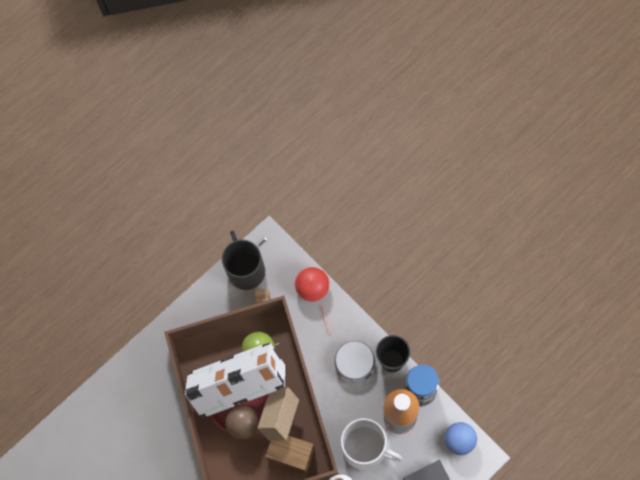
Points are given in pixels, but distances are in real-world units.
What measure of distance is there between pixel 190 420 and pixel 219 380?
0.115 metres

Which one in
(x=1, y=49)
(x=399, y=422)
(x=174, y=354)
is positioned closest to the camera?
(x=399, y=422)

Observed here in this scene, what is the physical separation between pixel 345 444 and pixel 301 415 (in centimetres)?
10.9

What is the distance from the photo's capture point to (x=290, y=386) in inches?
99.95

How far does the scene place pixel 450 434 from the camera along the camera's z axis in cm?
244.1

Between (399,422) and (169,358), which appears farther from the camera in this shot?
(169,358)

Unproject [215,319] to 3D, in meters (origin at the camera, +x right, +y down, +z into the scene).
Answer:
(-0.216, 0.165, 2.515)

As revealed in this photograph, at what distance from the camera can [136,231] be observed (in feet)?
11.409

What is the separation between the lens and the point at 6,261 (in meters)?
3.468

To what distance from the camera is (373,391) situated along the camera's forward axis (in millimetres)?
2531

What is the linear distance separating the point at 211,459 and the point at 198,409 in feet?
0.409

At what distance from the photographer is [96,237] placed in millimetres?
3477

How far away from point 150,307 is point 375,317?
2.071 feet

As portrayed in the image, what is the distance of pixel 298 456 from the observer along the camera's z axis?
95.73 inches

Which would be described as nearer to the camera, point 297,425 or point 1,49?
point 297,425

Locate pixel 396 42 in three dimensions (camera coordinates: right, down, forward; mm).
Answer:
(228, -588, 3616)

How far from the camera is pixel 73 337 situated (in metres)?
3.394

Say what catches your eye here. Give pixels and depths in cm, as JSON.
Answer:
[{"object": "jar", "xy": [422, 384], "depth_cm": 240.3}, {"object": "box", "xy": [278, 414], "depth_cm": 240.4}]
